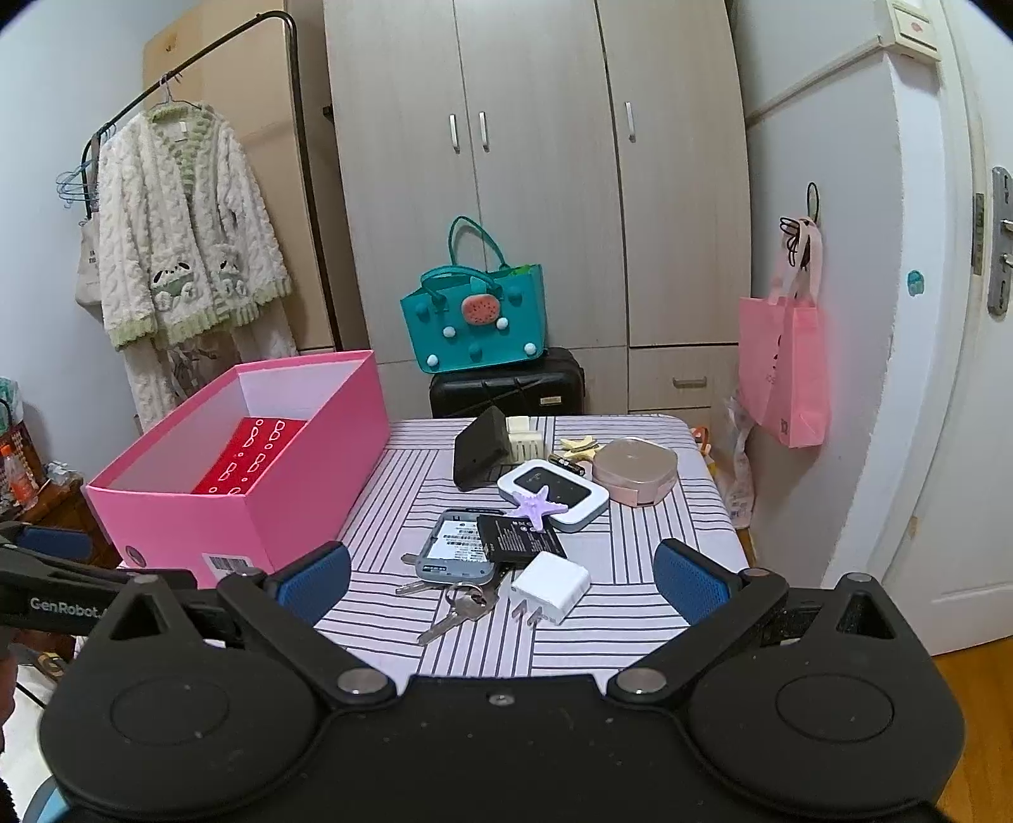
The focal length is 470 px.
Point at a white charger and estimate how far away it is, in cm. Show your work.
Pixel: (551, 586)
Opposite edges: (525, 617), (569, 561)
Size in pixels = √((569 − 525)² + (617 − 561)²) = 71 px
Real size ≈ 5.0 cm
Distance = focal length × real size / size in pixels = 470 × 5.0 / 71 = 33.1 cm
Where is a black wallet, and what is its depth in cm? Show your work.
Pixel: (482, 447)
Opposite edges: (452, 478), (506, 424)
Size in pixels = √((506 − 452)² + (478 − 424)²) = 76 px
Real size ≈ 7.5 cm
Distance = focal length × real size / size in pixels = 470 × 7.5 / 76 = 46.4 cm
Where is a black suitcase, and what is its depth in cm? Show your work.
Pixel: (507, 387)
Opposite edges: (429, 387), (585, 380)
Size in pixels = √((585 − 429)² + (387 − 380)²) = 156 px
Real size ≈ 35.8 cm
Distance = focal length × real size / size in pixels = 470 × 35.8 / 156 = 107.9 cm
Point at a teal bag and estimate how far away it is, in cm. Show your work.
Pixel: (475, 323)
Opposite edges: (400, 301), (541, 281)
Size in pixels = √((541 − 400)² + (301 − 281)²) = 142 px
Real size ≈ 32.2 cm
Distance = focal length × real size / size in pixels = 470 × 32.2 / 142 = 106.6 cm
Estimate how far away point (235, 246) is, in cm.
108.9
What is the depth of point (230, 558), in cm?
29.4
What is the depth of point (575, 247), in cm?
110.3
